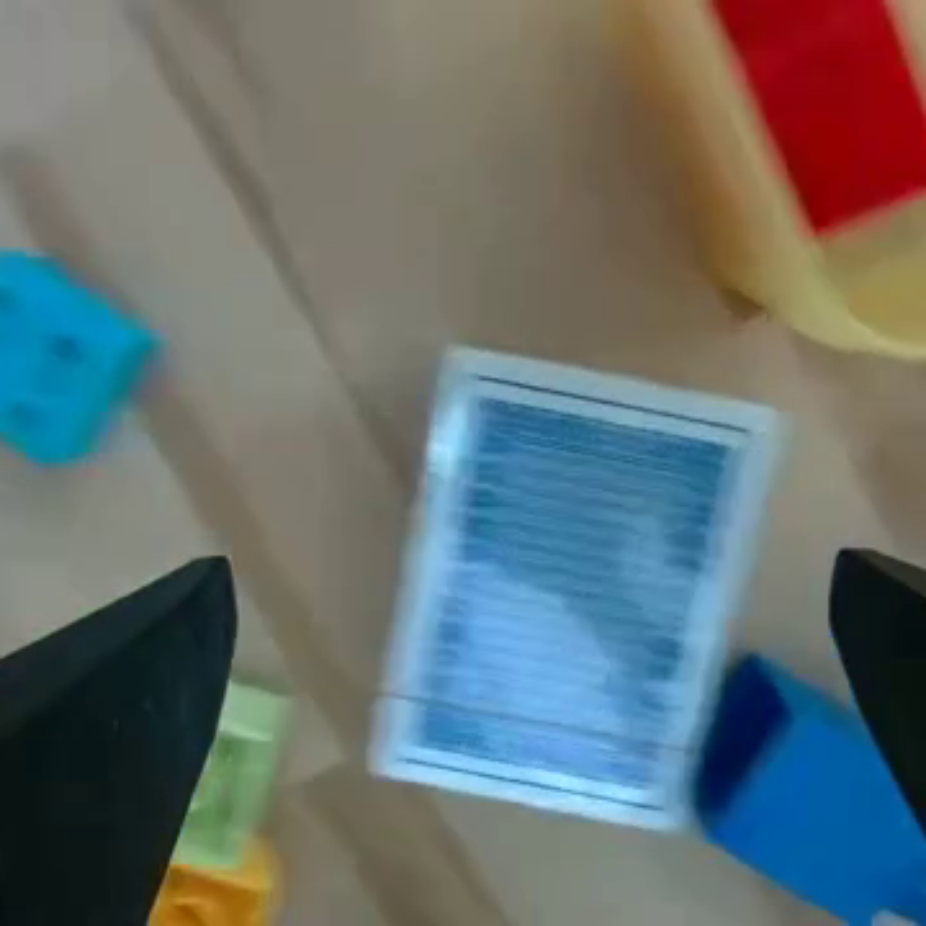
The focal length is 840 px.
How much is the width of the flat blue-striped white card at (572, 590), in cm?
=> I'd put it at 6.6 centimeters.
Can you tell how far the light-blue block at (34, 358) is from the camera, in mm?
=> The camera is 164 millimeters from the light-blue block at (34, 358).
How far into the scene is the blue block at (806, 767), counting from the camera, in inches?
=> Depth: 6.3 inches.
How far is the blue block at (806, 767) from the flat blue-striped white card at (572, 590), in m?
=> roughly 0.056 meters
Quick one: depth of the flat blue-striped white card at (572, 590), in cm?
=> It's about 17.0 centimeters away.
